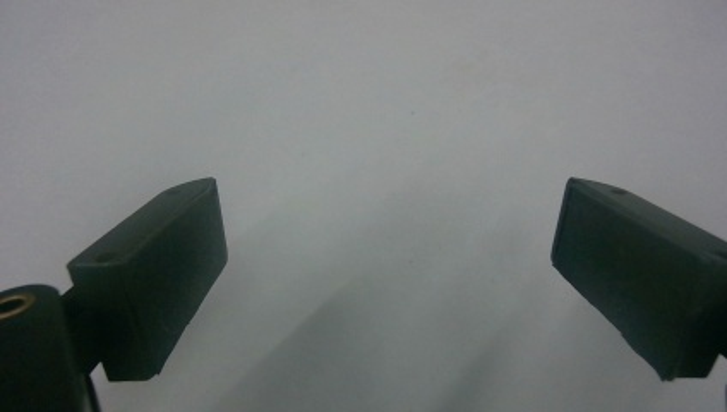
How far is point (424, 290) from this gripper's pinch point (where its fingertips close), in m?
0.032

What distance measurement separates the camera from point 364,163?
0.523 ft

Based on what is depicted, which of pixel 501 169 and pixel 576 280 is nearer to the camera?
pixel 576 280

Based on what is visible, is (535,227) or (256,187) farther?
(256,187)

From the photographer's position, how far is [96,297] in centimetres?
6.2

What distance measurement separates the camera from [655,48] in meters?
0.192

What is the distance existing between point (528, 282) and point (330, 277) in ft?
0.221

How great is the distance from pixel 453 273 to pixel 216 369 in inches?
3.24

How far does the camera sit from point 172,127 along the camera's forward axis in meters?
0.182

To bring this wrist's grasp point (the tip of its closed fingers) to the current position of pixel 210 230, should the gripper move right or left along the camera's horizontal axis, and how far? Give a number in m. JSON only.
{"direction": "left", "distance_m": 0.048}

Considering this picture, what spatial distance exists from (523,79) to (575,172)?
2.39 inches

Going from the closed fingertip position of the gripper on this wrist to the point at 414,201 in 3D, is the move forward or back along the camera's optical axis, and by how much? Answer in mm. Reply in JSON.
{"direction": "forward", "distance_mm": 35}

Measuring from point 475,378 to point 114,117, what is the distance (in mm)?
205

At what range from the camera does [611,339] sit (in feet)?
0.368

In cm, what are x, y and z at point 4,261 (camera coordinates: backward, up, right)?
(-14.3, -2.1, -13.9)

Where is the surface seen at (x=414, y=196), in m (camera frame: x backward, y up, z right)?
(-0.148, 0.004, 0.020)

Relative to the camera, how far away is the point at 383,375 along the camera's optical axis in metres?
0.111

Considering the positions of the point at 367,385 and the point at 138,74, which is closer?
the point at 367,385

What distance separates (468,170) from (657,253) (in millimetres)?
93

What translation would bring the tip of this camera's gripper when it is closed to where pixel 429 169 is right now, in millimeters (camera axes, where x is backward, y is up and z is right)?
(-44, 17, 18)

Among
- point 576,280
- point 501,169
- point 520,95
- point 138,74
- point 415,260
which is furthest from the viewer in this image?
point 138,74

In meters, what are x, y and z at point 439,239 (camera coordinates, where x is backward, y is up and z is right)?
(-0.136, -0.012, 0.028)

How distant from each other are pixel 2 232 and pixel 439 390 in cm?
18.1

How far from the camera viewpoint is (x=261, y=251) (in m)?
0.138

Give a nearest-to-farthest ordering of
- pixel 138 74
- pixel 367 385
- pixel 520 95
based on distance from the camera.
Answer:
pixel 367 385, pixel 520 95, pixel 138 74

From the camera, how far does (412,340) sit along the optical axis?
0.381 feet

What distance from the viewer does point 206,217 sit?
3.57 inches
